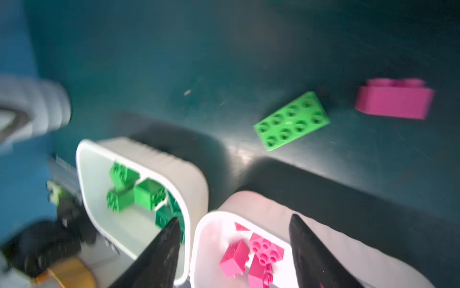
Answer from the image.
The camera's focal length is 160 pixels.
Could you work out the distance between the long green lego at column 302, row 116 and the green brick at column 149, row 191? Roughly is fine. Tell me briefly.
Somewhere around 10 inches.

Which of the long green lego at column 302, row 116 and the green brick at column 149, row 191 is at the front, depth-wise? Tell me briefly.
The long green lego, by the look of it.

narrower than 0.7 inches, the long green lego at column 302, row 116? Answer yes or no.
No

